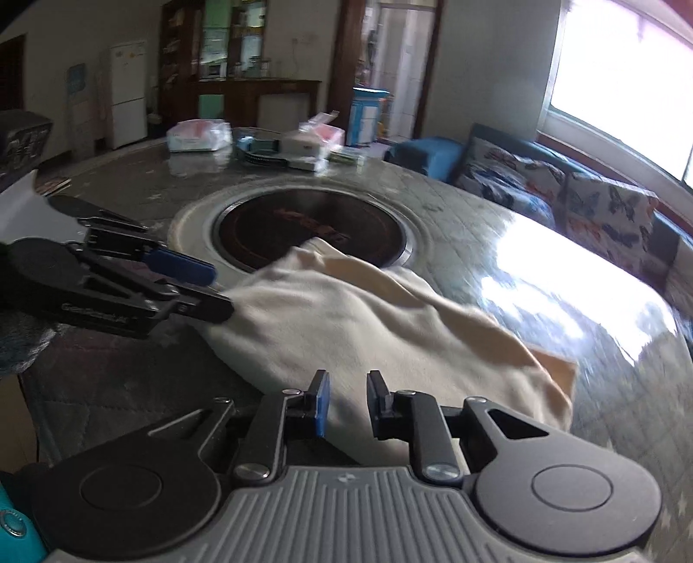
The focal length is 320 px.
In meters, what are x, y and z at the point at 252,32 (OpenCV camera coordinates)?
(-0.980, -2.753, 2.323)

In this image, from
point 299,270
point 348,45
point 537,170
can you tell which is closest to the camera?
point 299,270

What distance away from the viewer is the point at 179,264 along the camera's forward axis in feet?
0.673

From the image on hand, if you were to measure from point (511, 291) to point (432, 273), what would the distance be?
9.4cm

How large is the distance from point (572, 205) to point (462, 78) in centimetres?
106.9

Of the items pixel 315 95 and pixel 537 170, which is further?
pixel 315 95

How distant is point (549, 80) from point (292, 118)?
6.701 feet

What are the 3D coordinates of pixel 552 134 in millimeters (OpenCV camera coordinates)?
(1605, -1302, 1878)

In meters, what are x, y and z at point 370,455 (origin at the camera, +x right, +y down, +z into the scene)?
(0.011, 0.072, 0.137)

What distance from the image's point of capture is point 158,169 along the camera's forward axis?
1.632 feet

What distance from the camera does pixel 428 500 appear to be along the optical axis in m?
0.045

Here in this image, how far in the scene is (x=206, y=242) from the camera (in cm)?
32.8

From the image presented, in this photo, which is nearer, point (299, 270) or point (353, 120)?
point (299, 270)

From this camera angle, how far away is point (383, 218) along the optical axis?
0.417 metres

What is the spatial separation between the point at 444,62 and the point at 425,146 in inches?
35.35

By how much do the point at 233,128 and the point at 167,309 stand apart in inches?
33.14

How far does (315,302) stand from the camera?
0.227 metres

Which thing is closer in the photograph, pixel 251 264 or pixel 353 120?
pixel 251 264

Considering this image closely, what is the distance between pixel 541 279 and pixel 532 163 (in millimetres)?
1605

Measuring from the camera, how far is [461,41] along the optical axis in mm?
1480

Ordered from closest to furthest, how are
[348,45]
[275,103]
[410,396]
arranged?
1. [410,396]
2. [348,45]
3. [275,103]

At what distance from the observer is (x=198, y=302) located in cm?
18.5

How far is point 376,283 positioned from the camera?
260mm
